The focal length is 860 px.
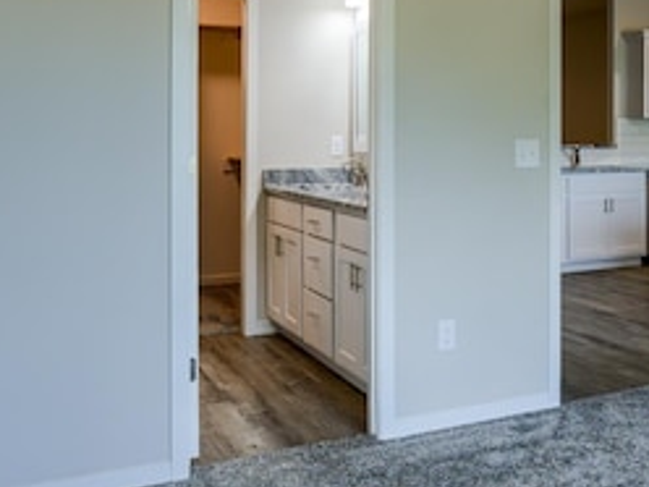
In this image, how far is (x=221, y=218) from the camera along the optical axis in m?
7.36

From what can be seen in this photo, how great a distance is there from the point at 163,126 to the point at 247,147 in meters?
2.20

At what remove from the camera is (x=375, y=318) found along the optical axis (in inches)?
136

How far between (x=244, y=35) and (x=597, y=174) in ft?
11.3

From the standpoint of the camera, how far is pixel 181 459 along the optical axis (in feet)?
10.6

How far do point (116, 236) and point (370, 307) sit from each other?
990 millimetres

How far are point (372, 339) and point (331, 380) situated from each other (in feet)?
3.07

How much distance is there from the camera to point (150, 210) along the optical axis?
3.11 metres

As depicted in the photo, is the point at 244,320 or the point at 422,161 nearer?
the point at 422,161

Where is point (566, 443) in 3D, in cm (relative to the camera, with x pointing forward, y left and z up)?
(329, -93, -77)

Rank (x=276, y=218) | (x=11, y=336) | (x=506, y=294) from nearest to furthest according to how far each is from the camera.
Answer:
(x=11, y=336) < (x=506, y=294) < (x=276, y=218)

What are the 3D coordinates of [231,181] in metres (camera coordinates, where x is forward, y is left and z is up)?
(7.30, 0.71, 0.52)

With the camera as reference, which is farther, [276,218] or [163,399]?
[276,218]

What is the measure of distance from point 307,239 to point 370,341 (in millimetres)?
1193

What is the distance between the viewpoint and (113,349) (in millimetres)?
3142

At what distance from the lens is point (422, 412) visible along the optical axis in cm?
355

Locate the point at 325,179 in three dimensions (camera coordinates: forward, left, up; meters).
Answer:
(5.44, -0.03, 0.40)

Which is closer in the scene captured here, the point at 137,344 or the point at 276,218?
the point at 137,344

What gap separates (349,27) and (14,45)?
2794 mm

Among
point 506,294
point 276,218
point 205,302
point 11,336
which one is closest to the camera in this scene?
point 11,336

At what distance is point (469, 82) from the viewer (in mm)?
3472

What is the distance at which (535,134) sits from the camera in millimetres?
3583

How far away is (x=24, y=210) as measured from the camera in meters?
2.99
